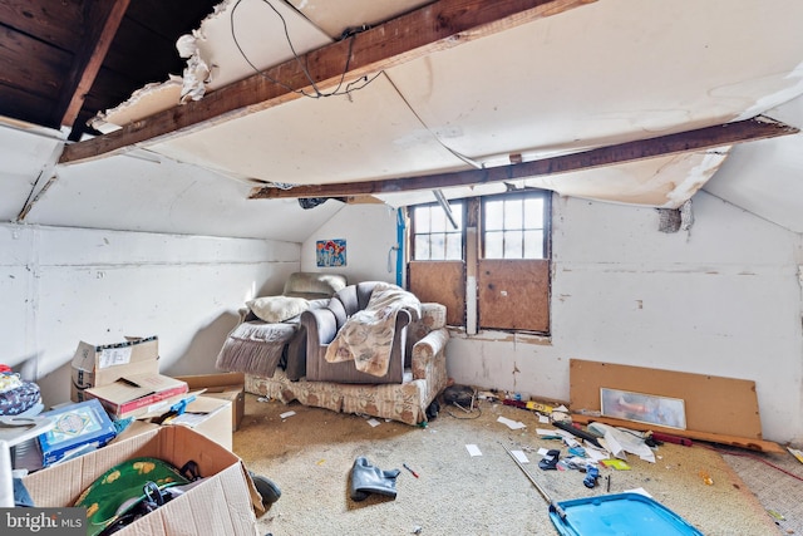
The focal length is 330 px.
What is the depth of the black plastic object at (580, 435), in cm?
246.5
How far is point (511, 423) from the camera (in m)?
2.67
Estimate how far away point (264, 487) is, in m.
1.77
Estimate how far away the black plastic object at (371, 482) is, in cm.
189.4
